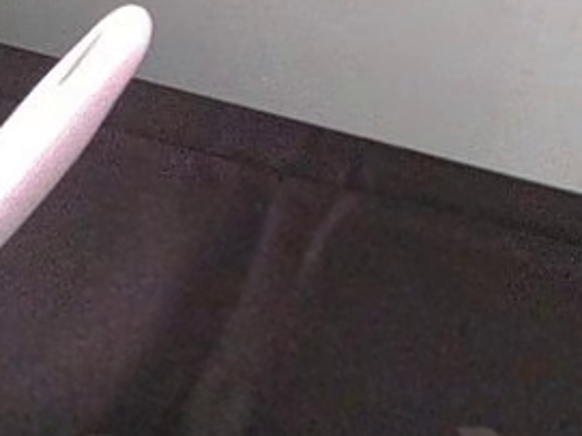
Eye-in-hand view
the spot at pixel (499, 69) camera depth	68.7 centimeters.
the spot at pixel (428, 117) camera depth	73.4 centimeters.
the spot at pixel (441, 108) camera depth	72.6 centimeters.
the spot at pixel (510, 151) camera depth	73.3 centimeters.
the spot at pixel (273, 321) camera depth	30.9 centimeters.
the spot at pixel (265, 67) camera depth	75.2 centimeters.
